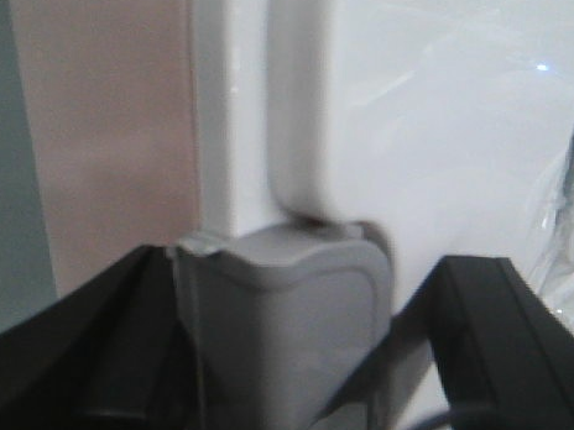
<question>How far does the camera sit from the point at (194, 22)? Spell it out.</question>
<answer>nine centimetres</answer>
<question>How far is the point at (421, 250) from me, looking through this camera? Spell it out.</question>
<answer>eleven centimetres</answer>
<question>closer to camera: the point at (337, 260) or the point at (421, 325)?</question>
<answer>the point at (337, 260)</answer>
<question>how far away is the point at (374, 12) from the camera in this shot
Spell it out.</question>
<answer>nine centimetres</answer>
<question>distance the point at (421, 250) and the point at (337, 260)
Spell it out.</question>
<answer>two centimetres</answer>
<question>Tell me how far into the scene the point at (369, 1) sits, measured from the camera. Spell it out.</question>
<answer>nine centimetres</answer>
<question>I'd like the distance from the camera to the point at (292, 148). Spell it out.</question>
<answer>ten centimetres</answer>
